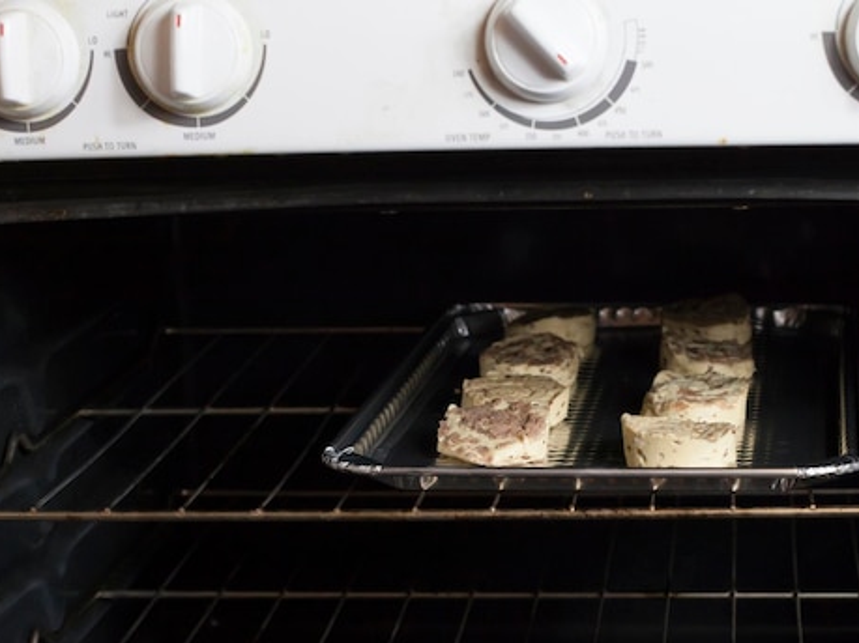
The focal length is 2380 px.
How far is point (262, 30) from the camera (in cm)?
99.4
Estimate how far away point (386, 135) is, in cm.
99.4
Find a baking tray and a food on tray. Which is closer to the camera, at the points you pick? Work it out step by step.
Baking tray: at (614, 385), depth: about 125.5 cm
Food on tray: at (678, 442), depth: about 111.6 cm
Depths: 111.6 < 125.5
Closer: food on tray
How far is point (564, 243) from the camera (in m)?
1.311
